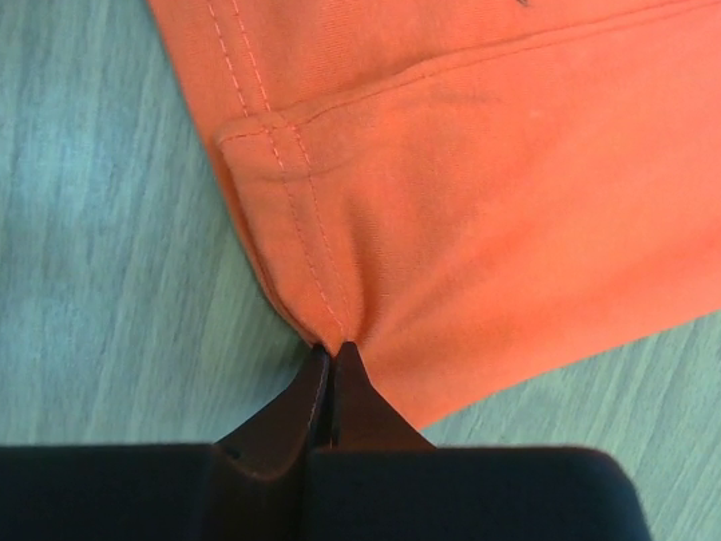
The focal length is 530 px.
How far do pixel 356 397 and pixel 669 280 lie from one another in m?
0.127

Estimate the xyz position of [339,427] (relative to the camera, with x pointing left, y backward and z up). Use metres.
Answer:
(0.004, -0.086, -0.026)

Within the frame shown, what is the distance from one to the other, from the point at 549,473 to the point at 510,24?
5.28 inches

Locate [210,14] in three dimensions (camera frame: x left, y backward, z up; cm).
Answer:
(3.5, -12.2, 5.9)

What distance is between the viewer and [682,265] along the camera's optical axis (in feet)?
0.565

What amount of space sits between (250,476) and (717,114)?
0.578 ft

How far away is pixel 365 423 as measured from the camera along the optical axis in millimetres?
87

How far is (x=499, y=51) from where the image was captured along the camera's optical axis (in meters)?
0.140

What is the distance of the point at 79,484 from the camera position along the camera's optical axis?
0.032 meters

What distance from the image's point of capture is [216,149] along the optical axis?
130 mm

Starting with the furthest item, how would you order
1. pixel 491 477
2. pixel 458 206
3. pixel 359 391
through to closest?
pixel 458 206, pixel 359 391, pixel 491 477

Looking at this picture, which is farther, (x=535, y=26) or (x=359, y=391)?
(x=535, y=26)

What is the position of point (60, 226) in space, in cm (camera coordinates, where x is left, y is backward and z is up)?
(7.4, -12.8, 1.1)

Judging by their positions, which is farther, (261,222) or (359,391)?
(261,222)

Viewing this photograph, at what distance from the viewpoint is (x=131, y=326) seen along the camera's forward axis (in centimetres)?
13.9

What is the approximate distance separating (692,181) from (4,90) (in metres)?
0.188

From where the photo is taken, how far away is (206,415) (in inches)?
5.99

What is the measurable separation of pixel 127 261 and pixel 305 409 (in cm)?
6.9

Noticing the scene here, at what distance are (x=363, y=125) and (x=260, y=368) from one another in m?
0.073

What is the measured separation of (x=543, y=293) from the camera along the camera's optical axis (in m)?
0.162

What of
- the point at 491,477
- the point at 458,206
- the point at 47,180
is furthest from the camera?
the point at 458,206

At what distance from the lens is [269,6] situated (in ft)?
0.410
